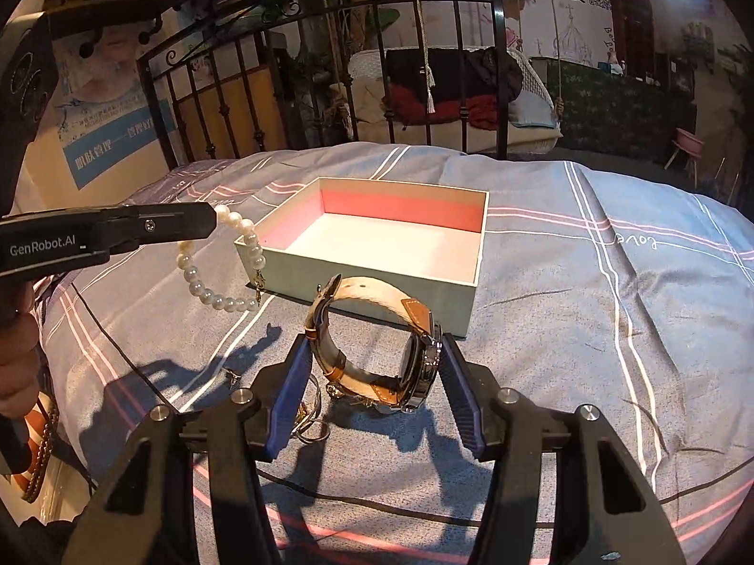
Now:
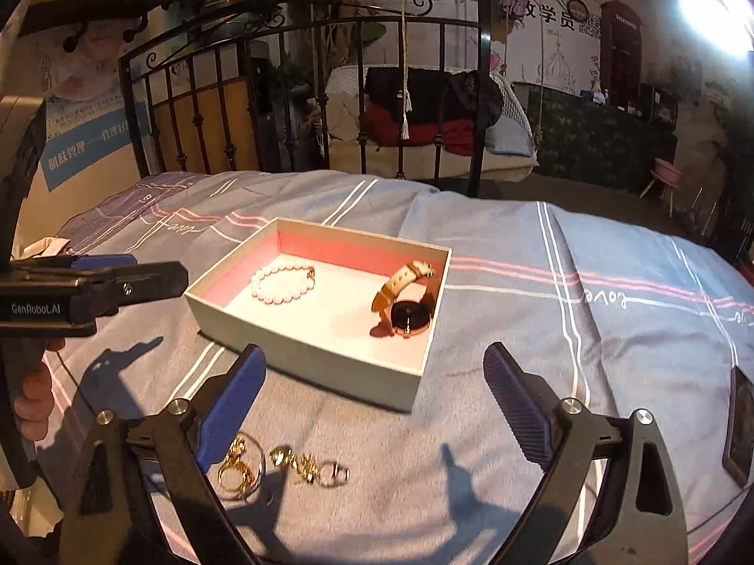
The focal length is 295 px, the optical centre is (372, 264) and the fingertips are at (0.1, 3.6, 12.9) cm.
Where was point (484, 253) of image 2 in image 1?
[518, 203]
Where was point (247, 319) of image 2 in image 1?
[295, 254]
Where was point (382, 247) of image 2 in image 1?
[423, 195]
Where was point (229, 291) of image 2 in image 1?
[277, 245]
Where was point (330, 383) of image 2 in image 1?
[384, 314]
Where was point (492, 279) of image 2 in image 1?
[528, 224]
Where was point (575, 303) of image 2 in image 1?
[608, 245]
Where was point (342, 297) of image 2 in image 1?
[389, 241]
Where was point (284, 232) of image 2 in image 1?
[327, 190]
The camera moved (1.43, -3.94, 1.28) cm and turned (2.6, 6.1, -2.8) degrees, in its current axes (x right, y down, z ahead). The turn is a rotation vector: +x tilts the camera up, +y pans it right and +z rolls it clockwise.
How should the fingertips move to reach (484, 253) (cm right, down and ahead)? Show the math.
In image 1: (518, 203)
Lens distortion: too large to triangulate
Estimated depth ≈ 33.8 cm
Right of the camera ≈ 13.6 cm
Down from the camera ≈ -1.3 cm
From the fingertips = (right, down, depth) - fingertips = (13.6, -1.3, 33.8) - (0.1, 3.6, 12.9) = (13.5, -4.9, 20.9) cm
Between the fingers? no
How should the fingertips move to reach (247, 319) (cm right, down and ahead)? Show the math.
In image 1: (295, 254)
Lens distortion: too large to triangulate
Estimated depth ≈ 18.8 cm
Right of the camera ≈ -8.6 cm
Down from the camera ≈ 3.9 cm
From the fingertips = (right, down, depth) - fingertips = (-8.6, 3.9, 18.8) - (0.1, 3.6, 12.9) = (-8.7, 0.3, 5.9) cm
Between the fingers? no
